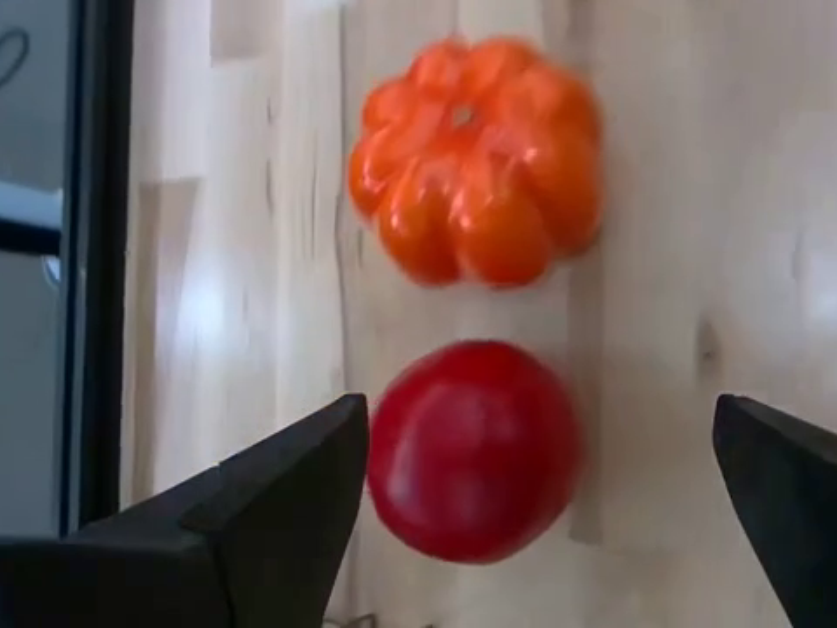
Gripper aimed at the red tomato, within 5 centimeters?
A: Yes B: No
=> A
Gripper aimed at the orange pumpkin, within 2 centimeters?
A: Yes B: No
=> B
Looking at this photo, what's the depth of the red tomato?
A: 16 centimeters B: 8 centimeters C: 32 centimeters D: 66 centimeters
=> A
